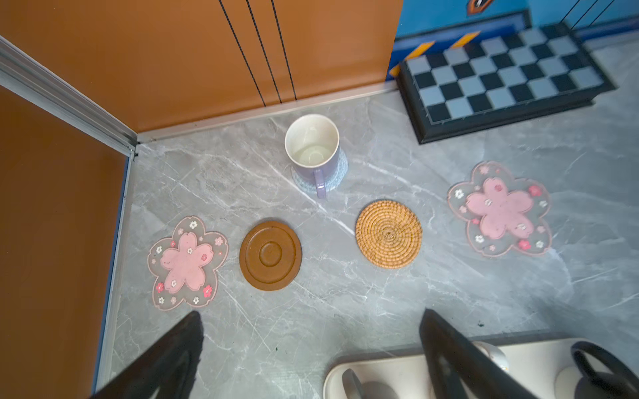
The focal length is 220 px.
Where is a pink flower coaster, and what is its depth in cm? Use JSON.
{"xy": [502, 204], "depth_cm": 37.1}
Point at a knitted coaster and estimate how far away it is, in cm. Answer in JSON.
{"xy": [389, 227], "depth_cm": 37.9}
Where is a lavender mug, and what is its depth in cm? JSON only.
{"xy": [311, 140], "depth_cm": 40.2}
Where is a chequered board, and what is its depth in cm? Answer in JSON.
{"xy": [533, 65], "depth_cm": 40.1}
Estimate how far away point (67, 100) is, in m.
0.413
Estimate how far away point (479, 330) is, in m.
0.324
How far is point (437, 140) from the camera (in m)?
0.418
